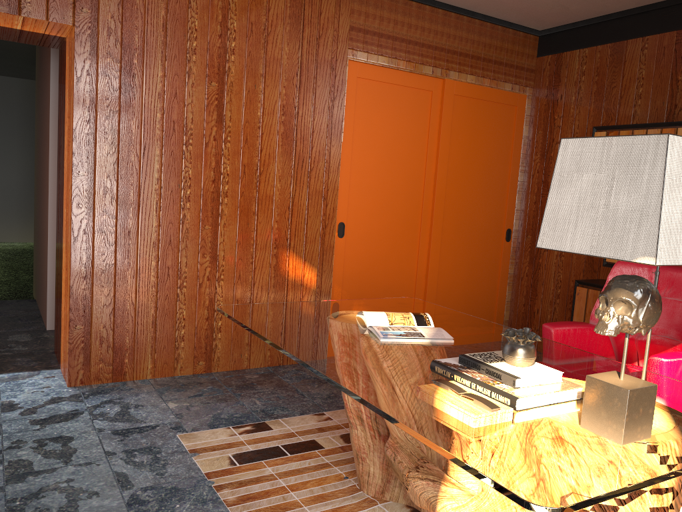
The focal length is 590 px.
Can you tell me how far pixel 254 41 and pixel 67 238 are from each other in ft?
5.22

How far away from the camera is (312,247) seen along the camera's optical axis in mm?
3975

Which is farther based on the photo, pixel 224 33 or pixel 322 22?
pixel 322 22

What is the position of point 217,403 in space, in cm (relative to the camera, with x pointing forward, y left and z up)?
(323, 67, -80)

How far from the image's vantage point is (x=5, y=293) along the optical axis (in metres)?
7.92

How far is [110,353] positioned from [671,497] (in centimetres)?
287

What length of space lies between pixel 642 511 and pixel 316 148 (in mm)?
2895

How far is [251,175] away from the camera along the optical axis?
369 cm

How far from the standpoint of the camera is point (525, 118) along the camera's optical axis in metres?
4.85

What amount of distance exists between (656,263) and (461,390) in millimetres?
620

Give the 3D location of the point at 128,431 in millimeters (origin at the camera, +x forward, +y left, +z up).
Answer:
(2794, 1004, -827)

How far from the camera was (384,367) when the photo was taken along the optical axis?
1.94 m

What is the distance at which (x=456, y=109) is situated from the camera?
4481 millimetres

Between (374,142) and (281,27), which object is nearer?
(281,27)

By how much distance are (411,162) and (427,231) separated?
547 mm

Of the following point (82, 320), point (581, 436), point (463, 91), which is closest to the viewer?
point (581, 436)

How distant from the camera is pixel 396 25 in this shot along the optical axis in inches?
161

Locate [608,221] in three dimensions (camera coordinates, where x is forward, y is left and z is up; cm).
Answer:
(133, -60, 8)

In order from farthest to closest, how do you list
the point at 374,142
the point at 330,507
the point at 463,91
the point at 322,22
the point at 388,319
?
the point at 463,91, the point at 374,142, the point at 322,22, the point at 388,319, the point at 330,507

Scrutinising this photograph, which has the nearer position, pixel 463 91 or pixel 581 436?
pixel 581 436

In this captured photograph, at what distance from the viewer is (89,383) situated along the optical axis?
3.36m

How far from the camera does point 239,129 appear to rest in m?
3.61

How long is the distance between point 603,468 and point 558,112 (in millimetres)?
3847
